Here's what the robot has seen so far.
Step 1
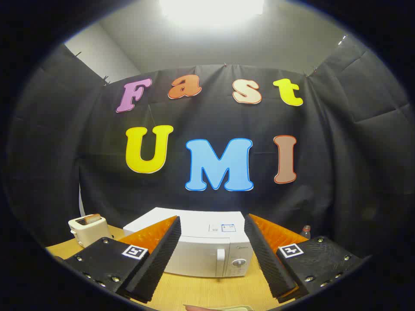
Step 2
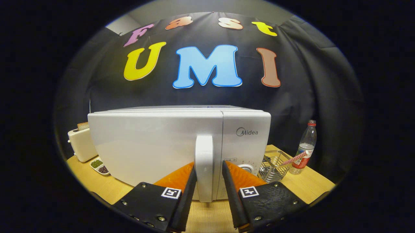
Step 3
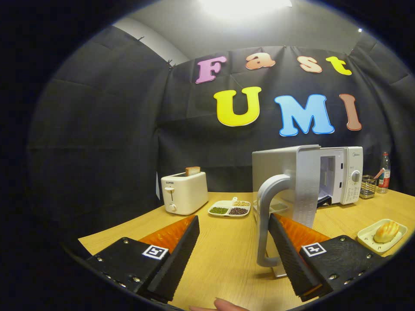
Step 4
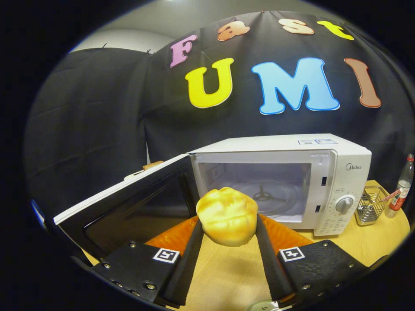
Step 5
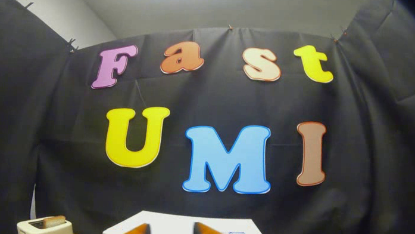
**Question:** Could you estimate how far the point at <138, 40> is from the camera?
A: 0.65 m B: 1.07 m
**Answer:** B

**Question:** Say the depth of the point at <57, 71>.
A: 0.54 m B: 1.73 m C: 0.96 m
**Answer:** C

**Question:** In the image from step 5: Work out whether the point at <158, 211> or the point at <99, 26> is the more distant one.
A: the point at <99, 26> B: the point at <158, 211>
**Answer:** A

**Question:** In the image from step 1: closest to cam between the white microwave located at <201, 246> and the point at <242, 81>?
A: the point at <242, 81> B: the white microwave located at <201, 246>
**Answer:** B

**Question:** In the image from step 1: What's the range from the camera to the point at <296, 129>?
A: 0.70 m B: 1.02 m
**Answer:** A

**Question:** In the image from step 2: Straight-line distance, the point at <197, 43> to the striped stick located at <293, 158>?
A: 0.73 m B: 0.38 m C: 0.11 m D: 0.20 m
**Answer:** A

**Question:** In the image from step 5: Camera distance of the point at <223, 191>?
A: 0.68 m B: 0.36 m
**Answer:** A

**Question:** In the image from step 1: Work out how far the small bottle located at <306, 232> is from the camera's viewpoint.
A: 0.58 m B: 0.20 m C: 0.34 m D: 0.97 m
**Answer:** C

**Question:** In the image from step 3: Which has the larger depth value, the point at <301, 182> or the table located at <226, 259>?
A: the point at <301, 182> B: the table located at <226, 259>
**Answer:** B

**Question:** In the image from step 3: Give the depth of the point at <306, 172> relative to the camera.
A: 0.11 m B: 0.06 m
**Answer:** A

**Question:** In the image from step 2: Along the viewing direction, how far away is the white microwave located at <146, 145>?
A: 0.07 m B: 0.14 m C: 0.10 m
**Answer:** B

